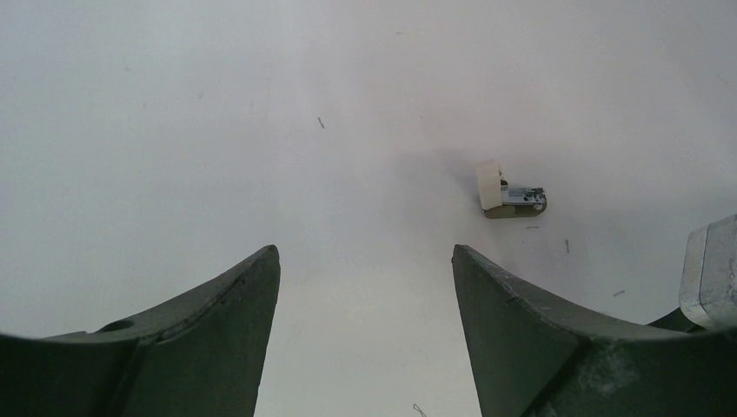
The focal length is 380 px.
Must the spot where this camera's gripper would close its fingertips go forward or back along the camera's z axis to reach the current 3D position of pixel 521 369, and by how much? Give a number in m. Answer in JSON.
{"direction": "back", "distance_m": 0.066}

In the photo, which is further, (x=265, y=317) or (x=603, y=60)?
(x=603, y=60)

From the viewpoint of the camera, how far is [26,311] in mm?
250

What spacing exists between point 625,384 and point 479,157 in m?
0.32

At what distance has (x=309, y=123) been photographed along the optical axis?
1.133ft

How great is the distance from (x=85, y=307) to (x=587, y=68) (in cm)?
54.1

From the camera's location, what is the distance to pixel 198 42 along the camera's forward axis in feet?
1.19

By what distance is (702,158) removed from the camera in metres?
0.41

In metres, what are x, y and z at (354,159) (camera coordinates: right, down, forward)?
(-0.016, -0.047, 0.338)

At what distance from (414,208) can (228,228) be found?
0.509ft

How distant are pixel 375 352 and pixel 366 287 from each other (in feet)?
0.16

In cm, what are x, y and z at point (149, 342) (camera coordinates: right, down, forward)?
(-3.7, 2.2, 6.2)

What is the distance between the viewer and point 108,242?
276mm

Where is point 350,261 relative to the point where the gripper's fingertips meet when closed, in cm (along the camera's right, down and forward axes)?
(-1.5, 2.2, 15.0)

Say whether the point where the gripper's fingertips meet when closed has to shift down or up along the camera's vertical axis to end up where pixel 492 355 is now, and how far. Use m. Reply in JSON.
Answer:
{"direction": "down", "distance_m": 0.023}

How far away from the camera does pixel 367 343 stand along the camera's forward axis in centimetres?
27.7

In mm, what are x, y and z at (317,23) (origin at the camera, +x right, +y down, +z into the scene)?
(-58, -202, 399)

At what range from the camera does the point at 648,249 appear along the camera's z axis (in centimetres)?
34.9

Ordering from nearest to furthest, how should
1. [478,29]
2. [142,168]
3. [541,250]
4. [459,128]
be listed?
[142,168] → [541,250] → [459,128] → [478,29]

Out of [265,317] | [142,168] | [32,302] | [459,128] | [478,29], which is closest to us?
[265,317]

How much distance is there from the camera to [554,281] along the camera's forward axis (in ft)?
1.05

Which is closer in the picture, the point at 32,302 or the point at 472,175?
the point at 32,302

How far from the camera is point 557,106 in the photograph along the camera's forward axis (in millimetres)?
404

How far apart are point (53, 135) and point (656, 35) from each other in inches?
26.76

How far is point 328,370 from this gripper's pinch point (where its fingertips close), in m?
0.15

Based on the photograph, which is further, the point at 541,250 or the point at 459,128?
the point at 459,128

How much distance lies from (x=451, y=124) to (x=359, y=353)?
0.757 ft
